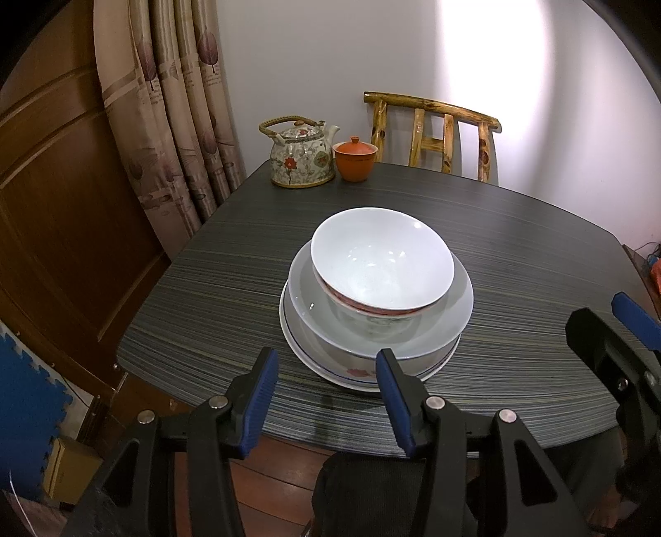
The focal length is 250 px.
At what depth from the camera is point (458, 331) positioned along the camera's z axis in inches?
6.24

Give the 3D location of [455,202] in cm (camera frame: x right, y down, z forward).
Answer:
(24.8, -15.7, 42.3)

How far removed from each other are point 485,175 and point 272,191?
549 mm

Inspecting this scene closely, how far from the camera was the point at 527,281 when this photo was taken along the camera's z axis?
28.9cm

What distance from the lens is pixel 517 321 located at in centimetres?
24.7

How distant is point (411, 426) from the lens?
0.068m

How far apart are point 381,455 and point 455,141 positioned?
777 mm

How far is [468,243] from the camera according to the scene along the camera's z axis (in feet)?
1.127

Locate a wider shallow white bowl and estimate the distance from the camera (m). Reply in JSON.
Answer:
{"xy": [446, 326], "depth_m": 0.172}

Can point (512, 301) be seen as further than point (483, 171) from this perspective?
No

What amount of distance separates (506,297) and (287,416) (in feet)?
0.971

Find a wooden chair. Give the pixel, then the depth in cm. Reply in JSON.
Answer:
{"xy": [434, 132], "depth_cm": 58.2}

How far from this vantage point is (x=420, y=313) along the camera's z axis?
0.166 meters

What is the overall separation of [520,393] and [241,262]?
14.58 inches

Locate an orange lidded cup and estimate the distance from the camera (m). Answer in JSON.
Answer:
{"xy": [354, 161], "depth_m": 0.425}

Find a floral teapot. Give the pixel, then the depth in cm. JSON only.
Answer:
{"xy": [302, 159], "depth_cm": 41.8}

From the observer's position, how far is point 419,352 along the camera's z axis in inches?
6.15

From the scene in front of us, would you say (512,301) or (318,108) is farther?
(318,108)

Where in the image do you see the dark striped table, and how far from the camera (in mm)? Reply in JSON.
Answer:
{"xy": [537, 256], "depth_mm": 324}

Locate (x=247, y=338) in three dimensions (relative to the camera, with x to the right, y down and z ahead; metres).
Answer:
(-0.080, 0.055, 0.249)

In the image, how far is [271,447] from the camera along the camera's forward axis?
0.619 meters

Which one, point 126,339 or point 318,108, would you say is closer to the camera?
point 126,339
